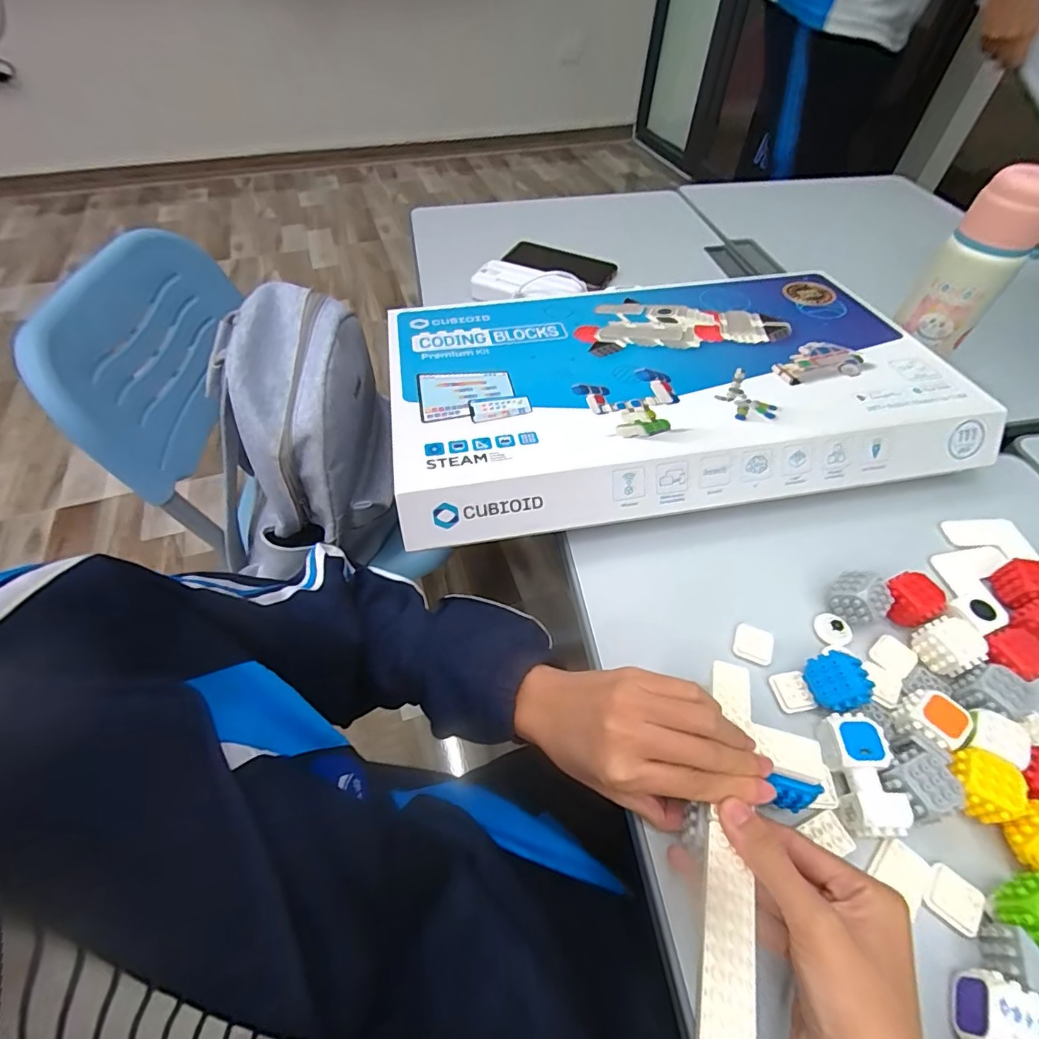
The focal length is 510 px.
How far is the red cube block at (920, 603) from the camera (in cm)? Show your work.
Opposite edges: (888, 610), (947, 609)
Physical size ≈ 4.7 cm
Apparent size = √((947 - 888)² + (610 - 609)²) = 59 px
Depth = focal length · physical size / apparent size = 510 · 4.7 / 59 = 40.6 cm
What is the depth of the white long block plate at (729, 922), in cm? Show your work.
Opposite edges: (712, 805), (712, 1038)
Physical size ≈ 11.2 cm
Apparent size = 1038 - 805 = 233 px
Depth = focal length · physical size / apparent size = 510 · 11.2 / 233 = 24.5 cm
